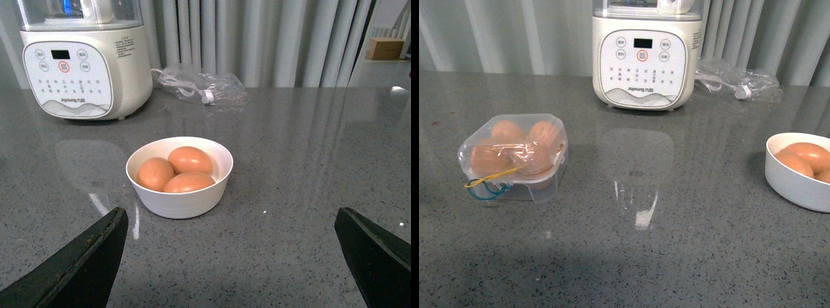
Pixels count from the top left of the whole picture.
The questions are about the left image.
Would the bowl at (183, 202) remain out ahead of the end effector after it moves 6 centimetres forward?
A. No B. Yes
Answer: B
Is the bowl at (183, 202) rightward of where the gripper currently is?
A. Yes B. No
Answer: B
